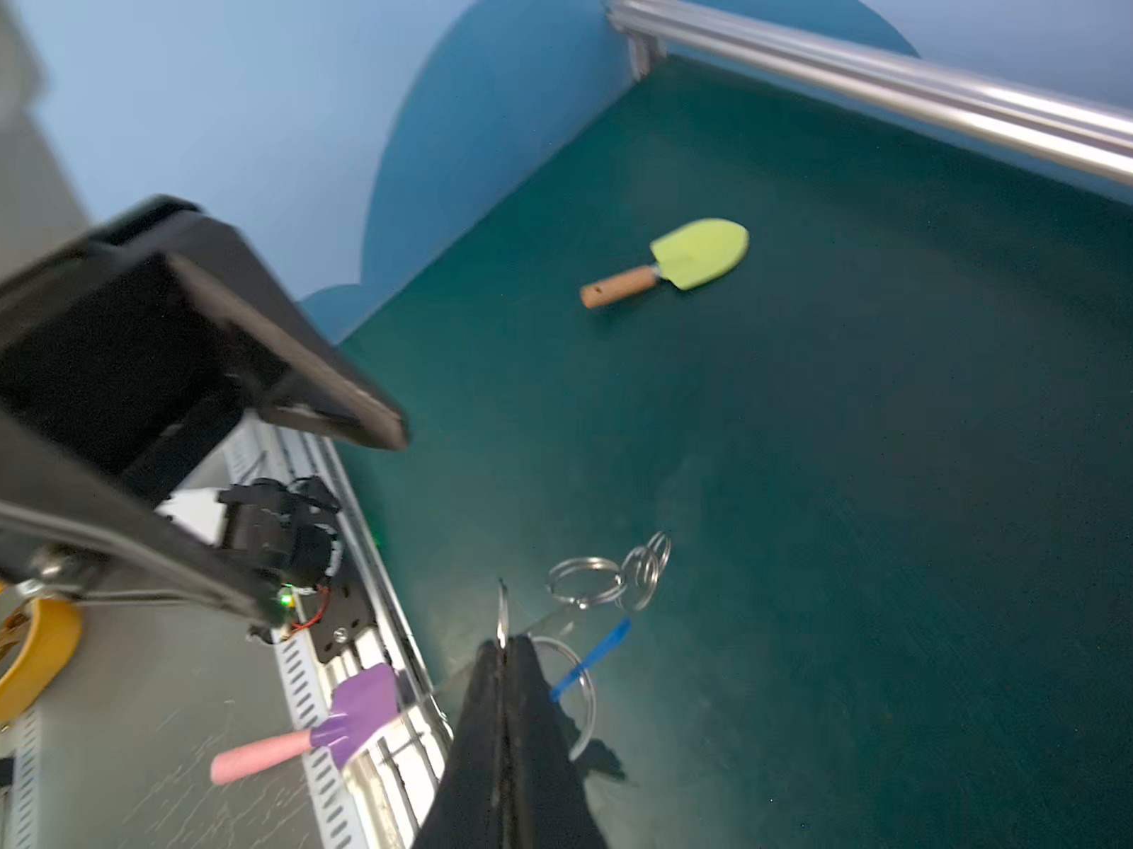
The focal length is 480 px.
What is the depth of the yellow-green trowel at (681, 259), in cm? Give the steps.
Real size ≈ 19.4 cm
Edge pixels: (584, 303), (746, 231)
Size in pixels = √((746 − 584)² + (303 − 231)²) = 177 px
Distance = focal length × real size ÷ size in pixels = 480 × 19.4 ÷ 177 = 52.6 cm
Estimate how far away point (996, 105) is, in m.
0.408
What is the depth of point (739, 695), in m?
0.357
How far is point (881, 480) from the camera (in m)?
0.383
